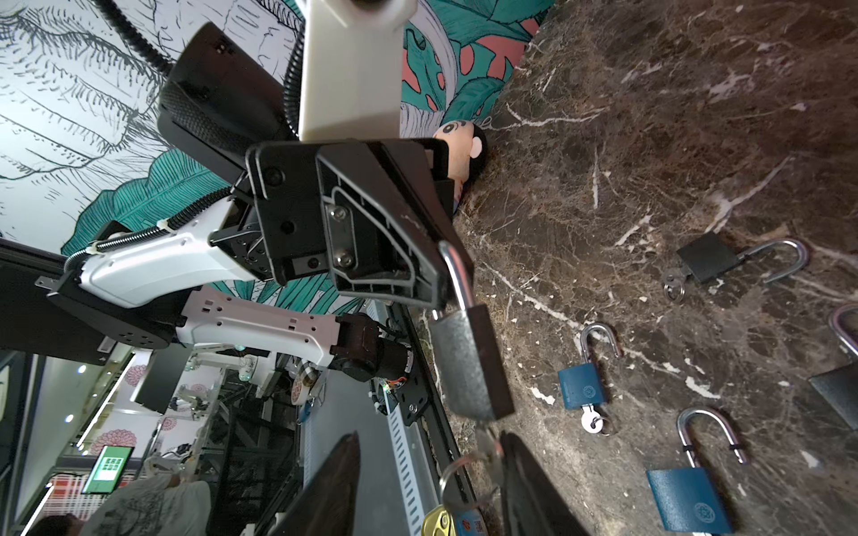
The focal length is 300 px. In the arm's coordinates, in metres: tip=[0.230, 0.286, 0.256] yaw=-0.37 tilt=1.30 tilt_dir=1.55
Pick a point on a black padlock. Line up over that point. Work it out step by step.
Black padlock: at (468, 362)
Going straight down, the gripper lands at: (675, 493)
Offset right in the image: about 0.028 m (as if seen from straight overhead; perspective puts the point's pixel left of the landing spot)
Offset up in the image: about 0.015 m
Image right, in the arm's axes = (cos(yaw), sin(yaw)) = (cos(-0.37), sin(-0.37)) = (0.932, -0.362)
Image up, in the arm's axes = (-sin(yaw), cos(yaw)) = (0.362, 0.932)
Move = offset right * image right + offset up * image up = 0.028 * (0.932, -0.362) + 0.015 * (0.362, 0.932) = (0.032, 0.004) m
New position = tip + move = (0.230, 0.286) + (0.032, 0.004) = (0.262, 0.290) m
Distance to move = sqrt(0.032^2 + 0.004^2) = 0.032 m
Lined up before moving (within 0.02 m)? 0.032 >= 0.02, so no
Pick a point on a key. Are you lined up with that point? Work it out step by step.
Key: at (485, 448)
Going straight down, the gripper lands at: (675, 493)
Offset right in the image: about 0.010 m (as if seen from straight overhead; perspective puts the point's pixel left of the landing spot)
Offset up in the image: about 0.001 m
Image right, in the arm's axes = (cos(yaw), sin(yaw)) = (cos(-0.37), sin(-0.37)) = (0.932, -0.362)
Image up, in the arm's axes = (-sin(yaw), cos(yaw)) = (0.362, 0.932)
Move = offset right * image right + offset up * image up = 0.010 * (0.932, -0.362) + 0.001 * (0.362, 0.932) = (0.010, -0.003) m
New position = tip + move = (0.230, 0.286) + (0.010, -0.003) = (0.240, 0.283) m
Distance to move = sqrt(0.010^2 + (-0.003)^2) = 0.010 m
Lined up (within 0.02 m)? 0.010 < 0.02, so yes
